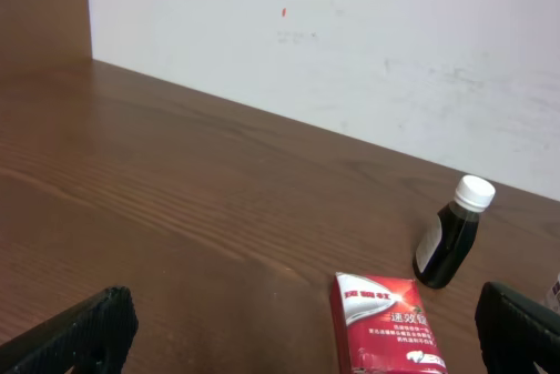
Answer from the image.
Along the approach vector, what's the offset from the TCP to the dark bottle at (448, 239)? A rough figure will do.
8 inches
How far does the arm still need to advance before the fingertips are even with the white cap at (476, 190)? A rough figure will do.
8 inches
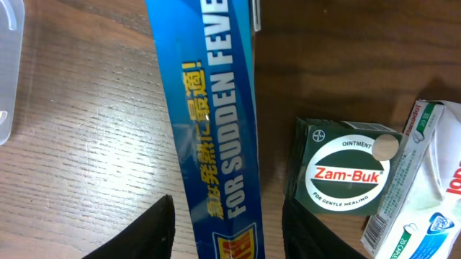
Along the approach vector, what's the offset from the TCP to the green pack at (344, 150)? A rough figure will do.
2 inches
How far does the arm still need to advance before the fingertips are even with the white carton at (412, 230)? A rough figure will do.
2 inches
